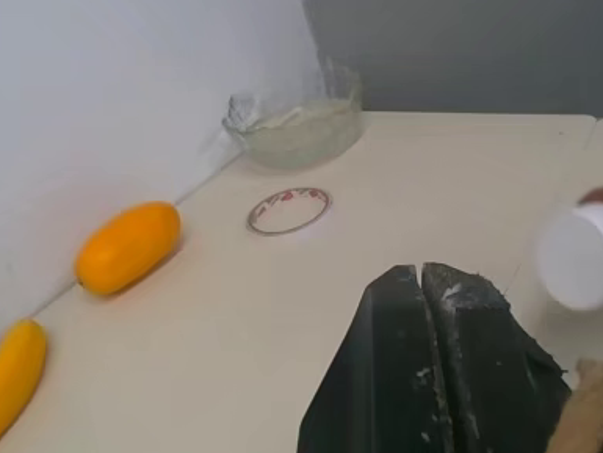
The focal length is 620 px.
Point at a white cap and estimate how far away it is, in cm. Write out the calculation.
Pixel: (592, 248)
Opposite edges: (592, 204), (592, 308)
Size in pixels = 308 − 204 = 104 px
Real size ≈ 4.9 cm
Distance = focal length × real size / size in pixels = 620 × 4.9 / 104 = 29.2 cm
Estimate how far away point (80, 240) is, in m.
0.587
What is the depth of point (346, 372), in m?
0.071
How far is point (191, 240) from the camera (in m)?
0.599
